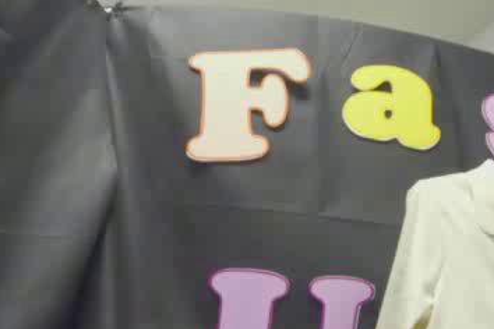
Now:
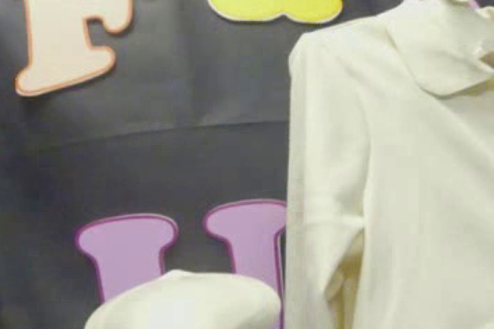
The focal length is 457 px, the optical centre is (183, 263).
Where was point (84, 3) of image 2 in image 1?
[250, 94]
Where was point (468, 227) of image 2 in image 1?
[488, 314]
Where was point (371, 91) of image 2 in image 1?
[453, 225]
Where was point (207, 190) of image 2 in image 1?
[316, 263]
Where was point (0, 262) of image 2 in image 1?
[143, 284]
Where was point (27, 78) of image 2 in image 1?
[196, 145]
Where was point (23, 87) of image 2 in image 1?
[192, 151]
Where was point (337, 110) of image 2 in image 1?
[431, 235]
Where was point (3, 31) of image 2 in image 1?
[179, 97]
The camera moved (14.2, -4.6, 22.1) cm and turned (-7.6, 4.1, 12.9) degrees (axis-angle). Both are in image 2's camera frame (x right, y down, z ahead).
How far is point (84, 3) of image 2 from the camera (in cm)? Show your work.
Match in image 1: (250, 94)
Lens distortion: too large to triangulate
Estimated depth ~ 66.1 cm
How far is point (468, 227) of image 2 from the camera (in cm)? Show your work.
Match in image 1: (488, 314)
Lens distortion: too large to triangulate
Estimated depth ~ 29.2 cm
